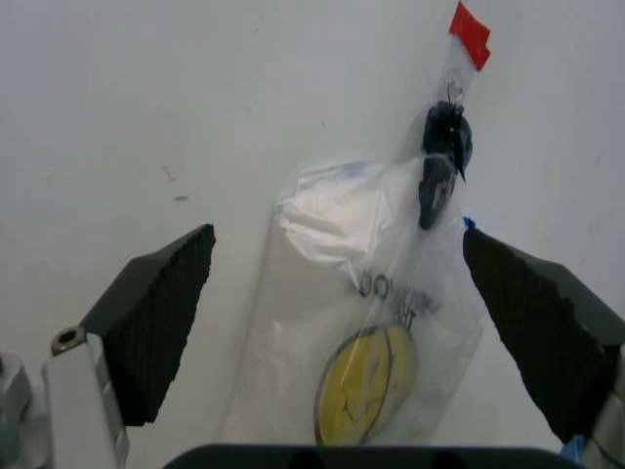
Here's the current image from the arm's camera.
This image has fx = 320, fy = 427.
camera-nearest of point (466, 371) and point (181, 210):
point (181, 210)
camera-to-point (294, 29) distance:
28.9 cm
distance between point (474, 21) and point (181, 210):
33.7 cm
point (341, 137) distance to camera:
32.6 cm
